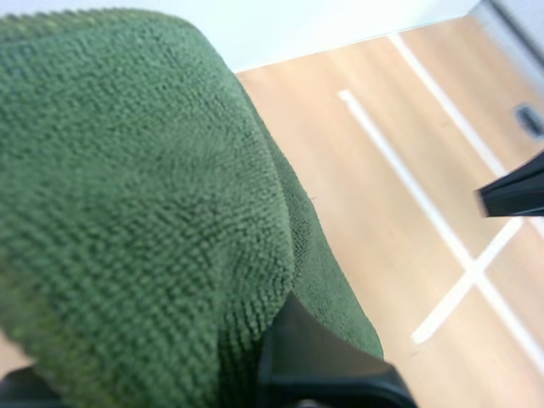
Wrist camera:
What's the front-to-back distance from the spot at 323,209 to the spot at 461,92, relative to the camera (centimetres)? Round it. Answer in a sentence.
Taking the spot at 323,209 as the reference, the spot at 461,92 is farther away by 18 centimeters.

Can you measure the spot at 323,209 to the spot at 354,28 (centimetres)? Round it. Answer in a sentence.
The spot at 354,28 lies at a distance from the spot at 323,209 of about 24 centimeters.

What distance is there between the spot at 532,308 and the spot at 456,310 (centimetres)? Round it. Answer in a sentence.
The real-world distance between the spot at 532,308 and the spot at 456,310 is approximately 12 centimeters.

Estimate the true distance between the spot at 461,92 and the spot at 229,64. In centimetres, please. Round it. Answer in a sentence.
The direct distance between the spot at 461,92 and the spot at 229,64 works out to 37 centimeters.

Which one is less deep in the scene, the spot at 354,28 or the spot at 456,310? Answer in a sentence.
From the camera's viewpoint, the closer of the spot at 354,28 and the spot at 456,310 is the spot at 456,310.

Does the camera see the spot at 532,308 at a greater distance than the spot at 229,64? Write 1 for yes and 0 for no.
1

